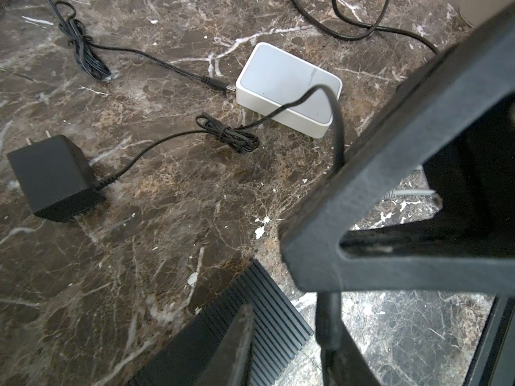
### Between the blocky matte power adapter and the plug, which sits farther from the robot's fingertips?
the blocky matte power adapter

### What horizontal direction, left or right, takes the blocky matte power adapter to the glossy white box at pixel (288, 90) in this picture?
right

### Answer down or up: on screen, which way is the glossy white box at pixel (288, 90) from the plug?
up

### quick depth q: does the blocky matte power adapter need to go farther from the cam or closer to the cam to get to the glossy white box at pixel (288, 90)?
farther

